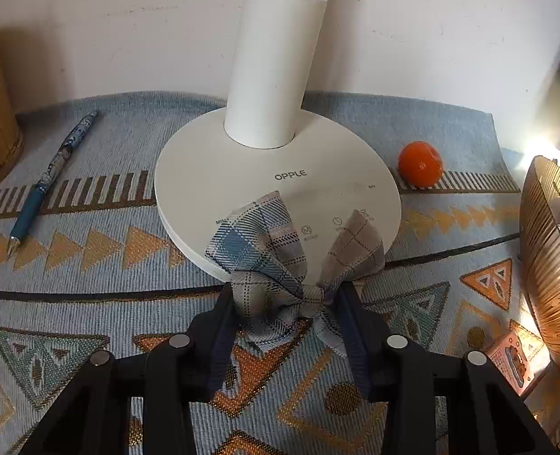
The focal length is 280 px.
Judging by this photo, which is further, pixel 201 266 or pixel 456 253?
pixel 456 253

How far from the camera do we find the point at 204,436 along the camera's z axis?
0.09 metres

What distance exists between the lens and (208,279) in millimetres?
134

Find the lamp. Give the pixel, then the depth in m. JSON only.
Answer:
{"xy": [277, 169], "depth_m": 0.166}

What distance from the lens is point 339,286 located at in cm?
11.5

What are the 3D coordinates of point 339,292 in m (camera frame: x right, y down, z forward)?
(0.025, 0.027, 0.110)

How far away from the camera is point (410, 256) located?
0.17m

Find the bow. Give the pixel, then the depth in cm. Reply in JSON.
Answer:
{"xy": [286, 264], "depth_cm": 11.4}

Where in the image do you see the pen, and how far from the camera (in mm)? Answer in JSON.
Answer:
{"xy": [52, 169], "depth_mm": 142}

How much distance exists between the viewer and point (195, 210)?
138mm

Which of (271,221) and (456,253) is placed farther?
(456,253)

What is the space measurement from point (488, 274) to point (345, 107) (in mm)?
196

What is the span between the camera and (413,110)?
25.6 centimetres

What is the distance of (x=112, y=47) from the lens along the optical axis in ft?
0.52

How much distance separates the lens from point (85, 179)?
154 millimetres

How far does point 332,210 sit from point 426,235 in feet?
0.27

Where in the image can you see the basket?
[559,295]

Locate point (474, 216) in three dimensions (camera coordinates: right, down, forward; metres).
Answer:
(0.179, -0.009, 0.208)

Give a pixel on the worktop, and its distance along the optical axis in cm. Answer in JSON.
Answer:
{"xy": [66, 322], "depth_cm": 10.2}

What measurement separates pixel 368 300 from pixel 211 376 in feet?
0.33

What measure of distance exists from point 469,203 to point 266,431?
0.25m

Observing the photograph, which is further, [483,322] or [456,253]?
[456,253]
